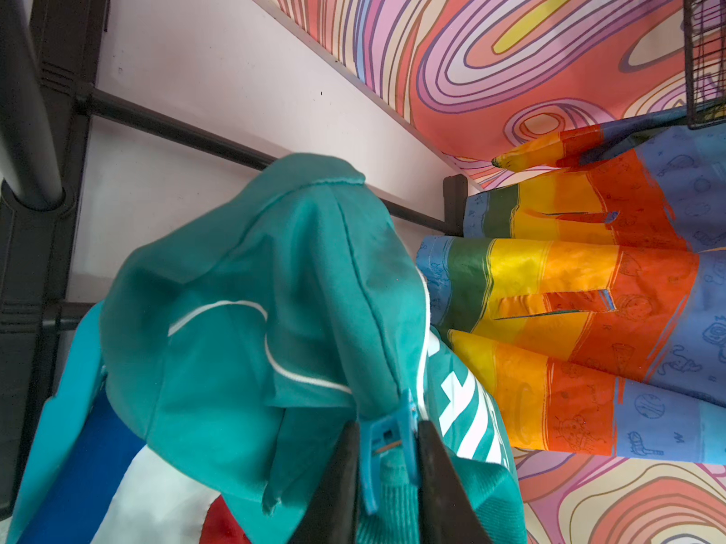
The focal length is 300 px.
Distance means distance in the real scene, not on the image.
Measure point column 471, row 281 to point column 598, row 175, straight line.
I'd say 23.0 centimetres.
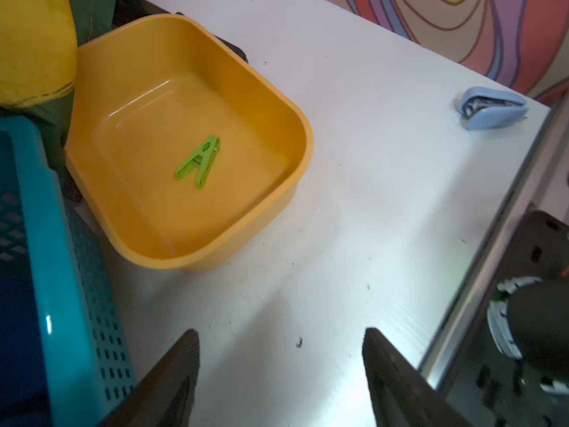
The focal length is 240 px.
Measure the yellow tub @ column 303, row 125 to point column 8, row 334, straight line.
I'd say 26.9 centimetres.
